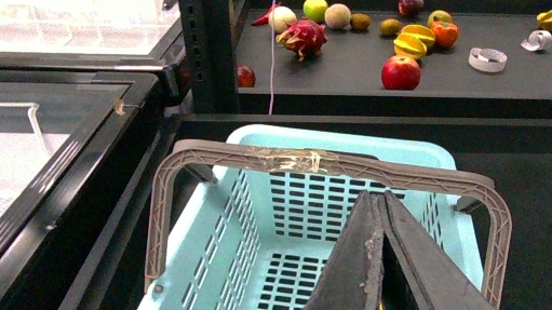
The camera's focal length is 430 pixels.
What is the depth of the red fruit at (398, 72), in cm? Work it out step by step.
True span: about 9.2 cm
Edge pixels: (381, 72), (419, 72)
Span in the image = 419 - 381 = 38 px
Depth = focal length * true span / span in the image = 430 * 9.2 / 38 = 104.1 cm
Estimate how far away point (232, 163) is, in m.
0.344
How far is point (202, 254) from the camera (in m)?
0.438
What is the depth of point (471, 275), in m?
0.392
